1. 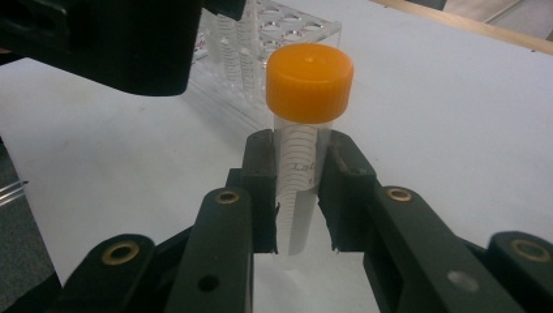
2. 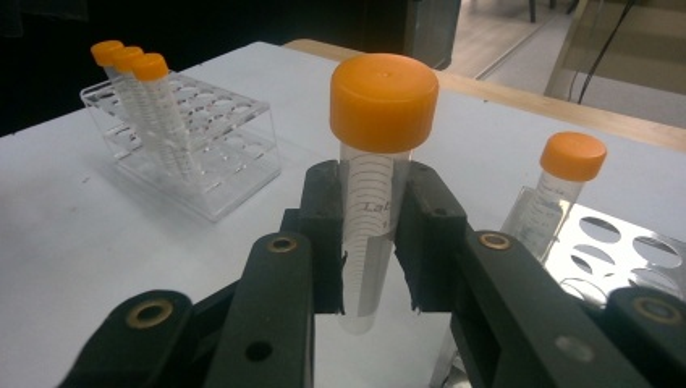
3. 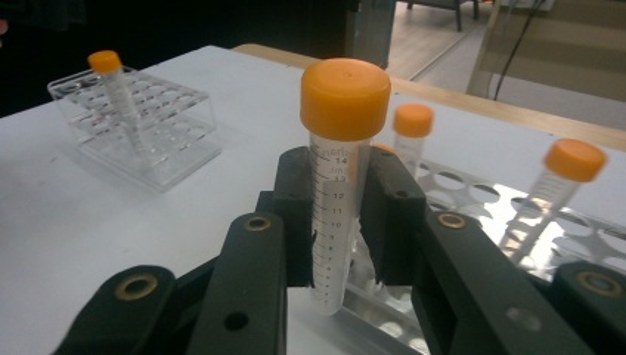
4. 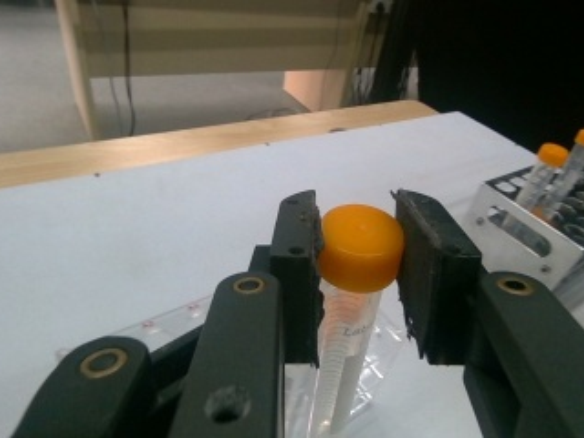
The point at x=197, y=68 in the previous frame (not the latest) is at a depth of 0.55 m.
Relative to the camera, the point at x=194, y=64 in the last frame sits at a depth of 1.58 m.
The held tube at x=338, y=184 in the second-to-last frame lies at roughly 0.08 m from the camera.
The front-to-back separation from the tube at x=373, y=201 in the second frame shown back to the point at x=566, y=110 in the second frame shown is 0.38 m.
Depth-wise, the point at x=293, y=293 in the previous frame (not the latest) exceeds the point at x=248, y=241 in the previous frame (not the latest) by 0.16 m.
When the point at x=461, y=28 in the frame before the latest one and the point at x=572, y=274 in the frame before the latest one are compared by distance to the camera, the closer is the point at x=572, y=274 in the frame before the latest one.
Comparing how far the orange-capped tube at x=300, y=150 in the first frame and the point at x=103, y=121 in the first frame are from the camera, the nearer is the orange-capped tube at x=300, y=150 in the first frame.
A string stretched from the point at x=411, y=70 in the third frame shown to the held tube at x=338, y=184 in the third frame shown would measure 2.50 m.
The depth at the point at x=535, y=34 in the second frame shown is 2.74 m.
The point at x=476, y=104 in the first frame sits 0.27 m from the camera.
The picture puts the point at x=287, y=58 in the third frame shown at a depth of 0.64 m.
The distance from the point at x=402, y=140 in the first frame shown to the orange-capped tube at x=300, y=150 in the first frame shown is 0.20 m.
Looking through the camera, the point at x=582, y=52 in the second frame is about 1.30 m away.
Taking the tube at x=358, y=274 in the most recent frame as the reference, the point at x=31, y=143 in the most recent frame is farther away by 1.60 m.
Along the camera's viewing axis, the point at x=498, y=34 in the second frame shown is 2.74 m out.
